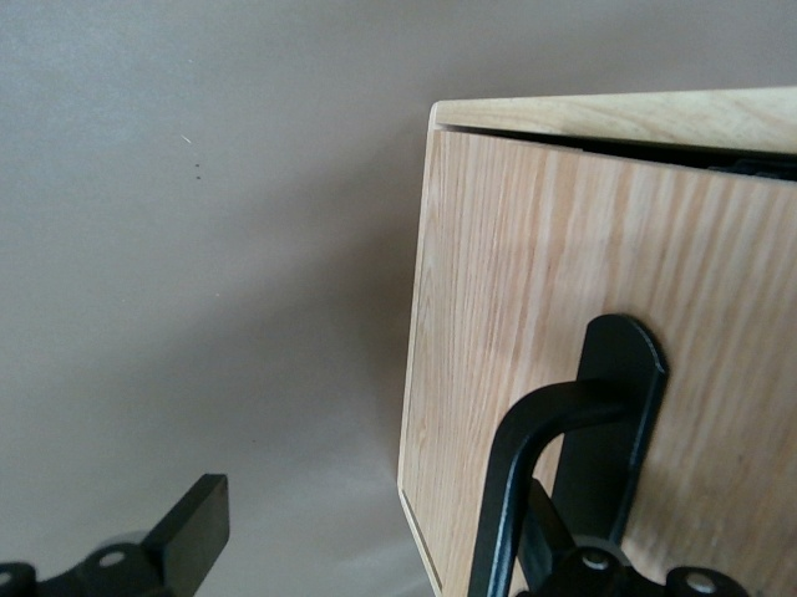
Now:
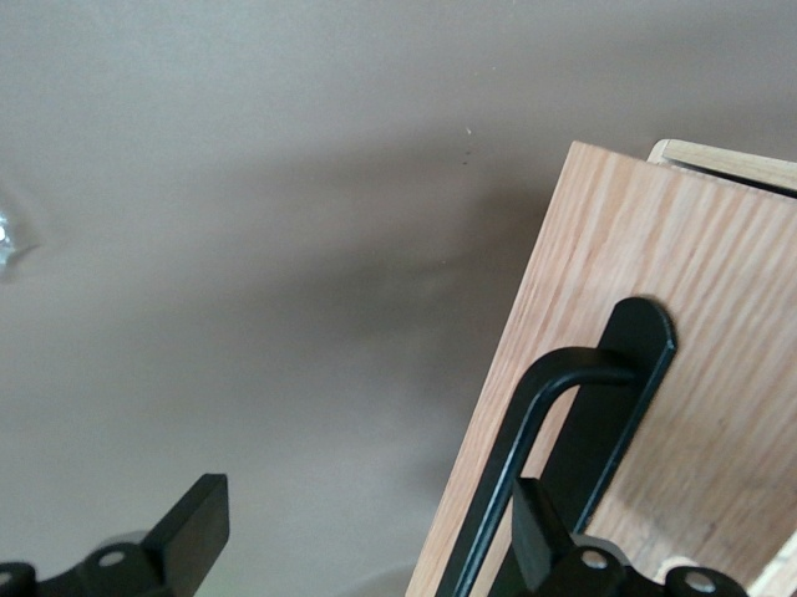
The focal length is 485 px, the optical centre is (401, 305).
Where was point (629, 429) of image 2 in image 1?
moved
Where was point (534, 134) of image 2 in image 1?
[274, 128]
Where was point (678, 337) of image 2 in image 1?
moved
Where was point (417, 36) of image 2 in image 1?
[73, 41]
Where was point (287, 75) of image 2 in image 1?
out of view
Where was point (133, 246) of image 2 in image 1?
out of view
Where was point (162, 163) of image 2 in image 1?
out of view
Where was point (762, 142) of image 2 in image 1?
[562, 85]
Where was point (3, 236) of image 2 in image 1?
out of view
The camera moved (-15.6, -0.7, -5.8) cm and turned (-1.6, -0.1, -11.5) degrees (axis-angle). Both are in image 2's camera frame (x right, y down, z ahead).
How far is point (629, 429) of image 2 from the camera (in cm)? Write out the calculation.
Same point in image 1: it moved, so can't triangulate
Depth ~ 15.0 cm
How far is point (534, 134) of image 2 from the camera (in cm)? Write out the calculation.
Same point in image 1: (274, 128)
Lens distortion: small
With the camera's turn undone = (274, 128) rotated by (1.6, 0.1, 11.5) degrees = (313, 91)
Disparity in x = 313 - 534 = -221 px
Pixels from centre = 313 - 401 = -88 px
Depth = (focal length * move right - pixels from centre * move ahead) / disparity = (485 * (-15.6) - (-88) * (-5.8)) / (-221) = (-7566 - 510.4) / (-221) = -8076.4 / (-221) = 36.5 cm
